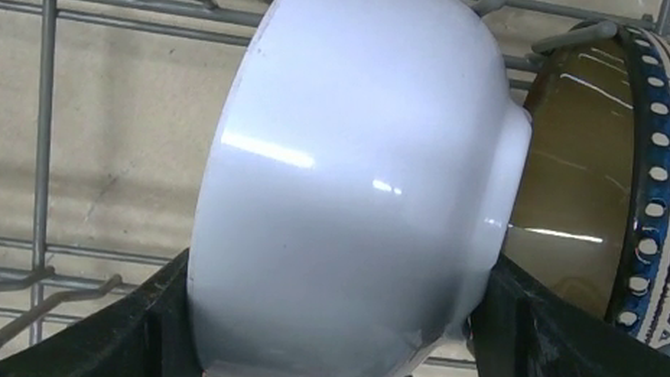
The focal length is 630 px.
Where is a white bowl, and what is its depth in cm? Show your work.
Location: (361, 181)
Edge pixels: (212, 145), (505, 228)
Apparent size = sqrt((505 - 212)^2 + (228 - 145)^2) = 305 px
True size ≈ 6.0 cm
Depth = focal length * true size / apparent size = 630 * 6.0 / 305 = 12.4 cm
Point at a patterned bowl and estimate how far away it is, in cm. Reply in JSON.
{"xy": [663, 224], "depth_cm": 12.8}
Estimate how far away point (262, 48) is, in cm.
11.7
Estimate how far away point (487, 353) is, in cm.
13.0
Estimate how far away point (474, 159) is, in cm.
12.2
